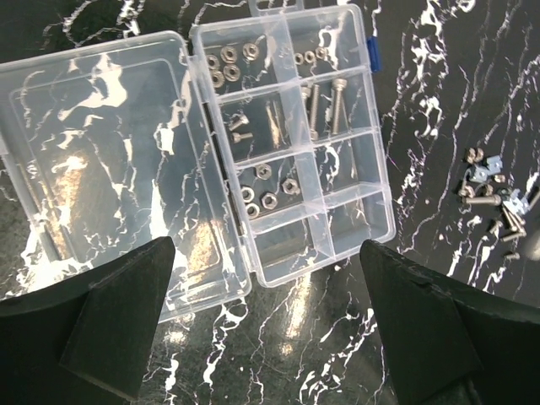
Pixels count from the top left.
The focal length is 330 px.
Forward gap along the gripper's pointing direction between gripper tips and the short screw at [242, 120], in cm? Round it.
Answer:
The approach depth from the fingertips to the short screw at [242, 120] is about 15 centimetres.
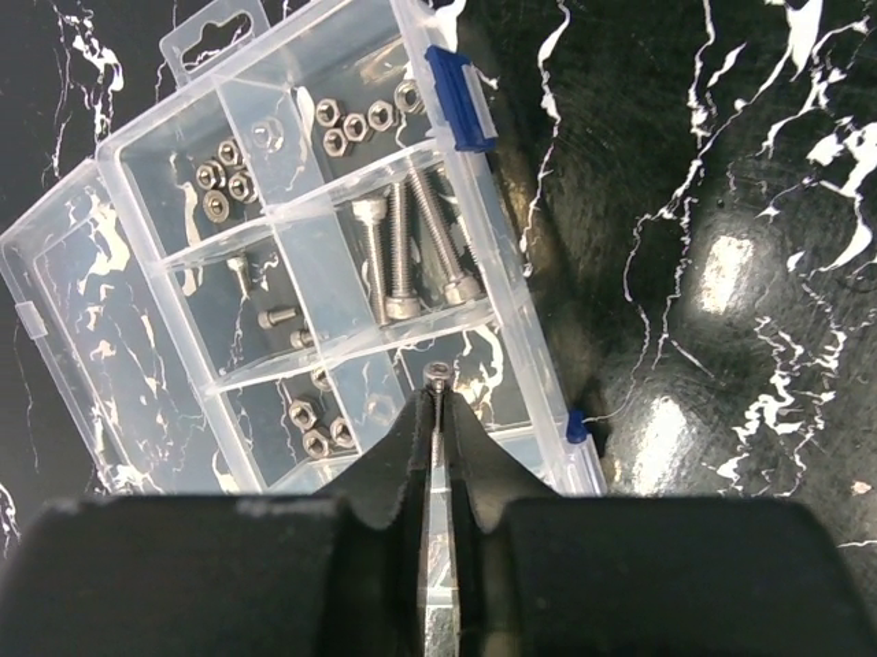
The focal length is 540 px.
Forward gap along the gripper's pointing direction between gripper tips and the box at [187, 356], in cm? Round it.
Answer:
The approach depth from the fingertips to the box at [187, 356] is about 5 centimetres.
